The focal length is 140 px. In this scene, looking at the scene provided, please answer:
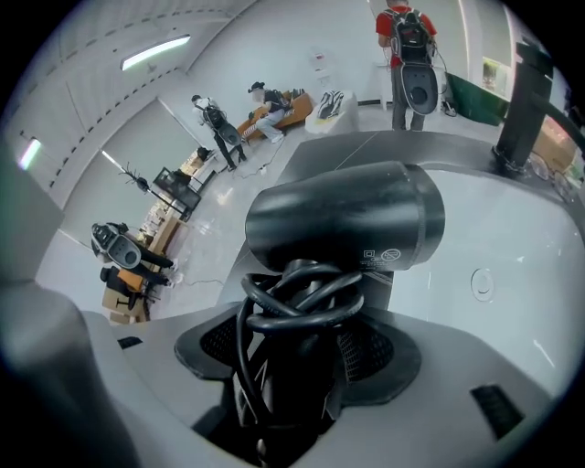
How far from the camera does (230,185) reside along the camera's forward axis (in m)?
2.233

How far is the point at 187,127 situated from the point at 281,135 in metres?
2.363

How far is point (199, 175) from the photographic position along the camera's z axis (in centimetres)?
294.2

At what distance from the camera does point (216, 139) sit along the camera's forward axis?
208.4 cm

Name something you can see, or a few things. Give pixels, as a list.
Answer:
- faucet [521, 110]
- cord [301, 297]
- black hair dryer [344, 225]

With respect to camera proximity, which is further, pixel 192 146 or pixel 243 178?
pixel 192 146

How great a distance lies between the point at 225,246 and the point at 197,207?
1.742 m

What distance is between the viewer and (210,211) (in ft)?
7.016

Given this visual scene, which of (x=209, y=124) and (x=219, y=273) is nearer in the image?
(x=219, y=273)

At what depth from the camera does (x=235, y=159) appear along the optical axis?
274.8cm

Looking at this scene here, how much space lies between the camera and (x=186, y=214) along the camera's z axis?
8.589ft

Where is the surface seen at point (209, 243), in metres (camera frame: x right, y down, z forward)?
(-1.136, 0.104, 1.710)

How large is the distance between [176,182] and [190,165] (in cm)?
82.9

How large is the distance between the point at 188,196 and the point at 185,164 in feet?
3.203

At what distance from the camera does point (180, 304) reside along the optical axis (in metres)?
1.453

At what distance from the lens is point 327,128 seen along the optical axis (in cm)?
135.5

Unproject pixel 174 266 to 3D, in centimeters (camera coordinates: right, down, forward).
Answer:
(-206.1, 52.8, 192.1)

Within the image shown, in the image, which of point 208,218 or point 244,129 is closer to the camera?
point 208,218
